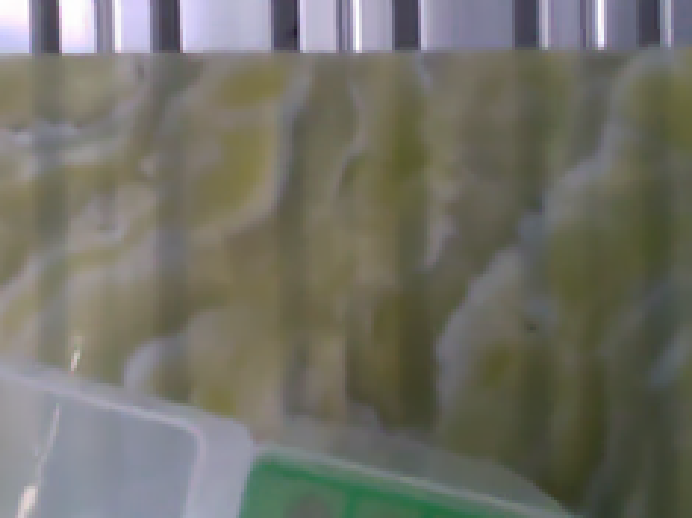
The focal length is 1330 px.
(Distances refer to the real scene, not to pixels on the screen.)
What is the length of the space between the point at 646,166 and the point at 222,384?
0.509 ft

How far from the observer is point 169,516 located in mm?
432

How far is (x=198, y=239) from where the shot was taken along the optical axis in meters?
0.434

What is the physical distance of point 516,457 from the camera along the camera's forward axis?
433 millimetres

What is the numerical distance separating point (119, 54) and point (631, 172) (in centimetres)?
17.1

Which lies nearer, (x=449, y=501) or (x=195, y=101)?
(x=449, y=501)

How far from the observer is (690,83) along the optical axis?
436 millimetres

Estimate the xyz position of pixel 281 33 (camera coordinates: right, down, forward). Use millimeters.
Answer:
(-21, -74, 438)

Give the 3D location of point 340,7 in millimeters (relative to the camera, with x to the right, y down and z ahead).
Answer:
(-2, -83, 439)

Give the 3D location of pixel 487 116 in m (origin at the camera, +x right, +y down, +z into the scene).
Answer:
(0.046, -0.046, 0.436)

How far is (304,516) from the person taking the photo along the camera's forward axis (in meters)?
0.301

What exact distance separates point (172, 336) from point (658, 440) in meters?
0.162

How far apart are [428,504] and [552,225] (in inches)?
6.14

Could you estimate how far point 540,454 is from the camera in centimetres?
43.4

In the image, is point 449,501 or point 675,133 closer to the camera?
point 449,501

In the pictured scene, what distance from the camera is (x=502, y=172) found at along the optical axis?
1.428 ft

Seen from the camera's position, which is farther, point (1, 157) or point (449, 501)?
point (1, 157)

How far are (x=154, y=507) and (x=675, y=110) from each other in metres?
0.213

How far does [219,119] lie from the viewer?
0.435 metres

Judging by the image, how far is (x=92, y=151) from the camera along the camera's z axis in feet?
1.427

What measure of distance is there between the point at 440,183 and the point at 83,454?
0.481 ft
